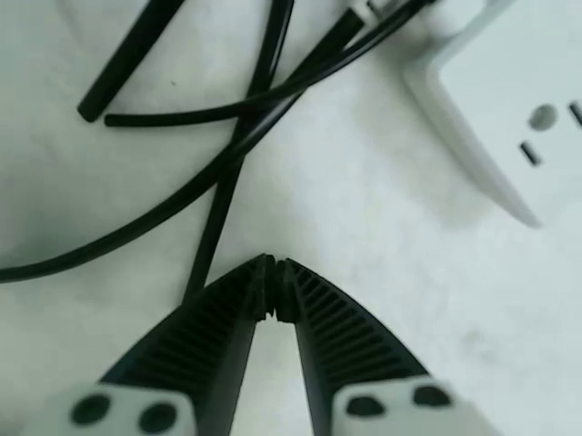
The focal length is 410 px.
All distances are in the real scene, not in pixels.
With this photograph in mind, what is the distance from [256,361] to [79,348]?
61mm

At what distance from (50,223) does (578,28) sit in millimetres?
146

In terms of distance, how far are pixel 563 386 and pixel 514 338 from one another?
1.19 inches

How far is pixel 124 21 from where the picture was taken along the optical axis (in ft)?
0.355

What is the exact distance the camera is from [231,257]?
131mm

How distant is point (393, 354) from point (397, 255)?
0.049 meters

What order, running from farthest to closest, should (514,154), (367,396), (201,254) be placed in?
(201,254) > (514,154) > (367,396)

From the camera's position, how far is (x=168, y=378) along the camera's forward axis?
8.0 cm

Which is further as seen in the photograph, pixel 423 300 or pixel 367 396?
pixel 423 300

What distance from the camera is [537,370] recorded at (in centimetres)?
14.5

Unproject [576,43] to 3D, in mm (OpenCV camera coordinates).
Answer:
(62, -36, 87)

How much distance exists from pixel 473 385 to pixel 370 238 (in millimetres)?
69

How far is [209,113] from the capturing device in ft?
0.362

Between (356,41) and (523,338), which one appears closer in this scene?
(356,41)

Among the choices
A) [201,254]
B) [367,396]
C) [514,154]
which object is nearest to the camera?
[367,396]

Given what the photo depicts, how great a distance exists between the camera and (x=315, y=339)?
0.092 metres

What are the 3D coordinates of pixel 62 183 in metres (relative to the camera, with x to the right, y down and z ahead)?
(-0.066, -0.008, 0.123)

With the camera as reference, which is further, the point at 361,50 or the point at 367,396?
the point at 361,50

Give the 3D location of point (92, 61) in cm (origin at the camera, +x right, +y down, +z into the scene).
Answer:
(-5.2, -4.0, 11.1)

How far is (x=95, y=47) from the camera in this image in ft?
0.362

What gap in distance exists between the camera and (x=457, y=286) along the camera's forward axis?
5.27 inches

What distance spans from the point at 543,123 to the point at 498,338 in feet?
0.260

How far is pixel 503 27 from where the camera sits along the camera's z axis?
0.282ft
